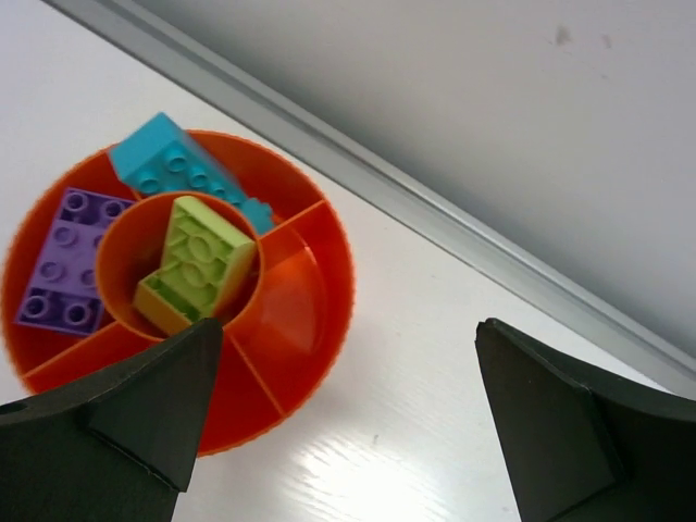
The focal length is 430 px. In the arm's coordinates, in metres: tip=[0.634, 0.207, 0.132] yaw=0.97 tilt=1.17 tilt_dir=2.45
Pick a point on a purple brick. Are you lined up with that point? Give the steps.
Purple brick: pixel (61, 301)
Spot straight below the gripper: (324, 347)
Gap right in the picture ≈ -0.113 m
Gap up in the picture ≈ 0.016 m
Picture right, in the arm's axes = (cos(yaw), sin(yaw)) = (cos(0.97), sin(0.97)) = (0.565, 0.825)
Picture up, in the arm's axes = (-sin(yaw), cos(yaw)) = (-0.825, 0.565)
Move = gap right × picture right + gap up × picture up = -0.113 × (0.565, 0.825) + 0.016 × (-0.825, 0.565) = (-0.077, -0.084) m
New position = tip + move = (0.634, 0.207) + (-0.077, -0.084) = (0.557, 0.123) m
Distance to move = √((-0.077)² + (-0.084)²) = 0.114 m
Lined up (within 0.02 m)? 0.114 ≥ 0.02, so no
